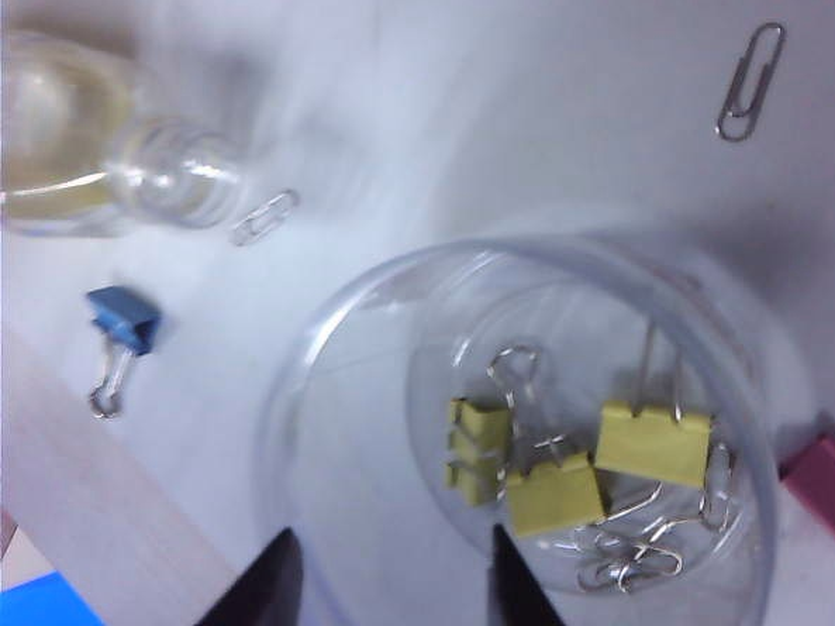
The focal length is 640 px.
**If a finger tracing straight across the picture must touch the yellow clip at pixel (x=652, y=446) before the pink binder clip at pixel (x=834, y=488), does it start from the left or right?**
left

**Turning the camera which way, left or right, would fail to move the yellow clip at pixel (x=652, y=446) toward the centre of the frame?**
left

